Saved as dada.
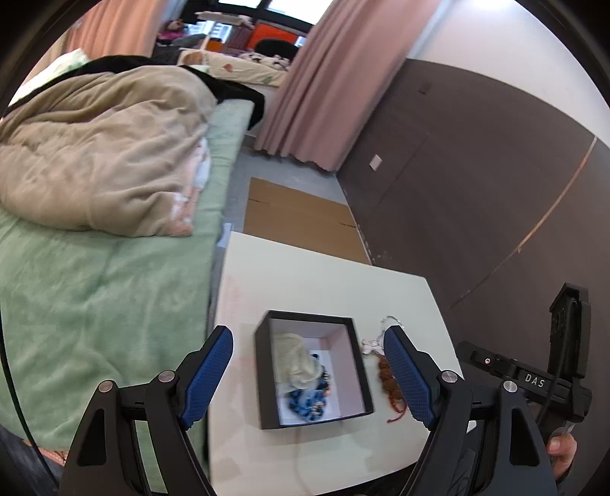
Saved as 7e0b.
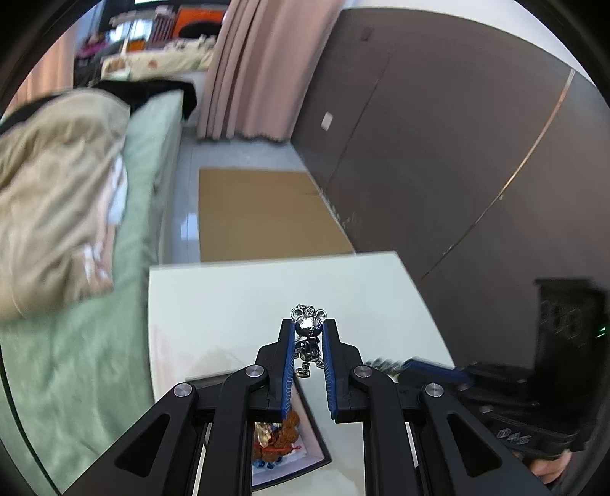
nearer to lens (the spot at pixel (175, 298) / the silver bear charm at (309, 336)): silver bear charm at (309, 336)
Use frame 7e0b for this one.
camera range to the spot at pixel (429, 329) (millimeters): 361
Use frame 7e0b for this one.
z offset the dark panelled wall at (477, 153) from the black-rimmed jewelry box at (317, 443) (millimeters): 333
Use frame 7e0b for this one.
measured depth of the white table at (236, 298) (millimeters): 294
